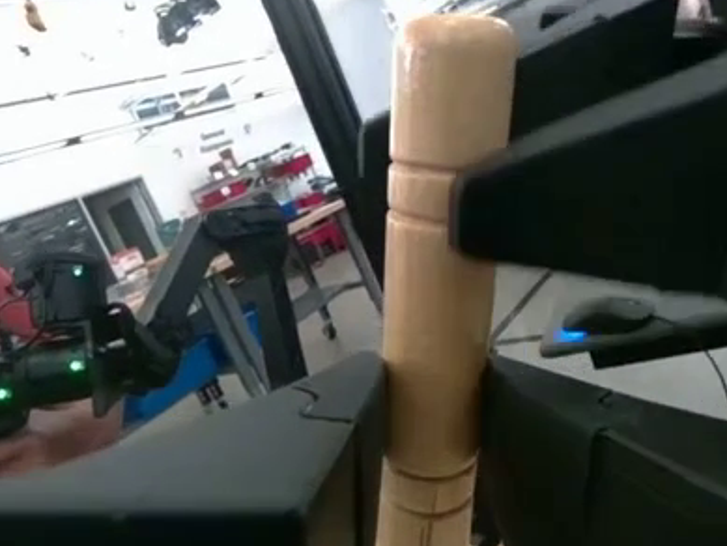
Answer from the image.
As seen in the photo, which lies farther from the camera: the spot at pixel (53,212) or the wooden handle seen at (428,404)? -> the spot at pixel (53,212)
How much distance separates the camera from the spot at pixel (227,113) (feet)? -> 14.5 ft
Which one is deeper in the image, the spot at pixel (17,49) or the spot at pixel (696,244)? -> the spot at pixel (17,49)
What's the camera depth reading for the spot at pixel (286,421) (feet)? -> 0.2 ft
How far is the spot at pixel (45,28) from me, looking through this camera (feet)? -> 12.8 ft
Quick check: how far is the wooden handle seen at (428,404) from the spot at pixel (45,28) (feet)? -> 15.1 ft
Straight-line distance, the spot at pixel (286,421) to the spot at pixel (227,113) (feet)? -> 15.2 ft
